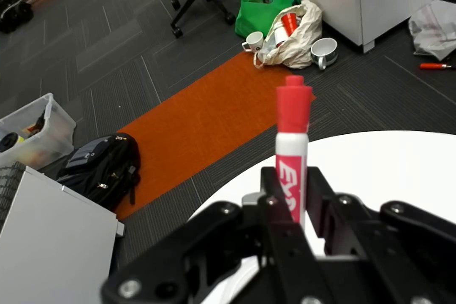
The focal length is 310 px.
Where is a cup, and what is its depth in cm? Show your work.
Location: (323, 51)
Opposite edges: (323, 38), (323, 69)
Size in pixels = 69 - 38 = 31 px
Actual size ≈ 14.7 cm
Depth = focal length × actual size / size in pixels = 310 × 14.7 / 31 = 147.0 cm
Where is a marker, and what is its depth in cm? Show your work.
Location: (293, 93)
Opposite edges: (276, 150), (307, 152)
Size in pixels = √((307 - 276)² + (152 - 150)²) = 31 px
Actual size ≈ 1.6 cm
Depth = focal length × actual size / size in pixels = 310 × 1.6 / 31 = 16.0 cm
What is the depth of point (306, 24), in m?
1.437
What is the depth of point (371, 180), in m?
0.381
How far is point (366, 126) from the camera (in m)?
1.231
